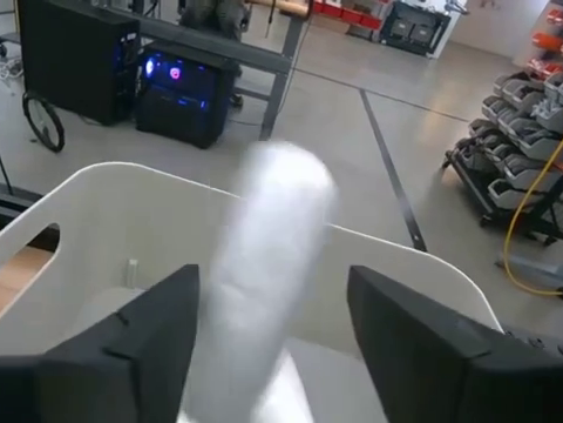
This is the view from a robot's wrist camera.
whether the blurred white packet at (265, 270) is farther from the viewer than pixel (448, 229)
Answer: Nope.
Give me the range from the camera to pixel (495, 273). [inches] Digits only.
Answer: 80.4
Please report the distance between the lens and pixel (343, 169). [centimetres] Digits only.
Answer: 251.3
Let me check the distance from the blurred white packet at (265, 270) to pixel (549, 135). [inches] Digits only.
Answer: 98.4
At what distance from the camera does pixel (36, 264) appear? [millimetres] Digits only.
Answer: 224
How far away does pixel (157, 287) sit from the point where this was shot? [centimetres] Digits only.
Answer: 8.7
